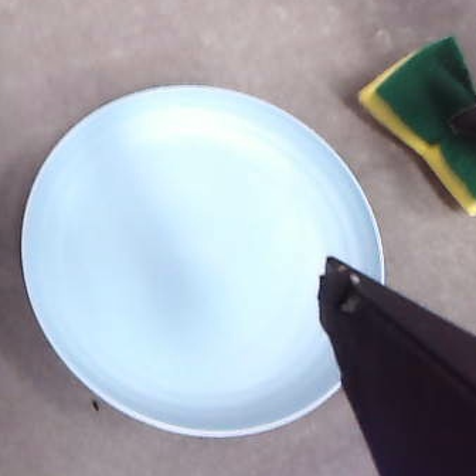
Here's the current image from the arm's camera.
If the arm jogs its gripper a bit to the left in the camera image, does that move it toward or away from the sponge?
away from
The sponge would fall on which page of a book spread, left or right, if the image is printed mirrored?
left
